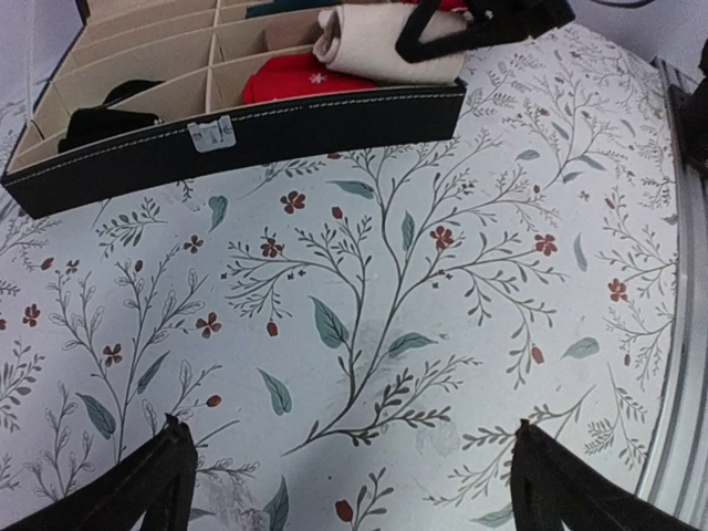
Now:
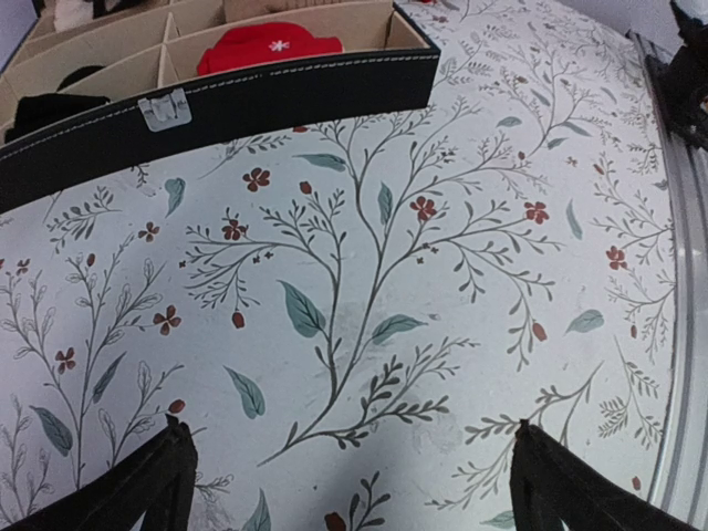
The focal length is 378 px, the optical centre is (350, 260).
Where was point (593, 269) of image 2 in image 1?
[594, 300]
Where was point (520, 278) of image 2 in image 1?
[524, 305]
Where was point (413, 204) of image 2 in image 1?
[432, 232]
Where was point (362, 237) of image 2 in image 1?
[385, 261]
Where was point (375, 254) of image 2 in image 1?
[396, 278]
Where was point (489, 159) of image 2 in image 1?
[506, 192]
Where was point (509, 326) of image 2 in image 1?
[510, 349]
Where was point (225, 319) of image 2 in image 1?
[260, 327]
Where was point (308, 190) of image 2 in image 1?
[339, 215]
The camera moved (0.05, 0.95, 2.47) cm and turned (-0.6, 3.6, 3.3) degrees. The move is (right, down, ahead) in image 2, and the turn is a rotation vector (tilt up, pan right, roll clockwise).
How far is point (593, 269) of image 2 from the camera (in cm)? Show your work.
In image 1: (594, 300)
Lens distortion: too large to triangulate
Depth ≈ 19.4 cm
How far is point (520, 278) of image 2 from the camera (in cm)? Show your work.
In image 1: (524, 305)
Lens distortion: too large to triangulate
Depth ≈ 18.8 cm
